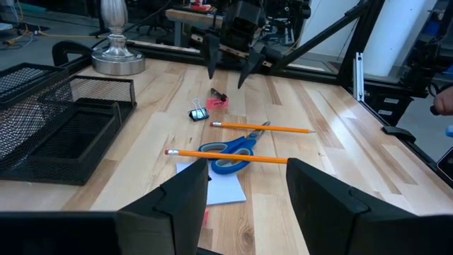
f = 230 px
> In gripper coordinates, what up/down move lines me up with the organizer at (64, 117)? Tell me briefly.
You'd move 3.4 centimetres down.
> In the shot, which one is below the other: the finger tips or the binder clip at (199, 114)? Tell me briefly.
The finger tips appear below the binder clip at (199, 114) in the shot.
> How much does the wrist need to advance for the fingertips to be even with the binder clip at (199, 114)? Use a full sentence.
Only counting the approach direction, the binder clip at (199, 114) is forward of the fingertip plane by 31.7 centimetres.
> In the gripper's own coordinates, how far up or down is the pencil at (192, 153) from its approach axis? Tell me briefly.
Move 8.3 centimetres down.
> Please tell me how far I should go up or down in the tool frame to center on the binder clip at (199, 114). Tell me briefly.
You'd move 6.4 centimetres down.
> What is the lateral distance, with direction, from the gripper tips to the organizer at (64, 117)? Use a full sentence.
The left/right gap between the gripper fingers and the organizer at (64, 117) measures 23.4 centimetres left.
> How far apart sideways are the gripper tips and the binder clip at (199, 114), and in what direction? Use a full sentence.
The left/right displacement of the binder clip at (199, 114) relative to the tool tip is 6.5 centimetres left.
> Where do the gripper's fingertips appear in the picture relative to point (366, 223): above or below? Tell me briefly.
In the picture, the gripper's fingertips are above point (366, 223).
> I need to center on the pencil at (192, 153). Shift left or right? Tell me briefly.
The pencil at (192, 153) lies to the gripper's left.
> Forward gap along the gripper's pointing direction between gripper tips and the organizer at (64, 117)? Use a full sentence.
Counting only the direction the gripper points, the organizer at (64, 117) is ahead of the jaw tips by 19.9 centimetres.
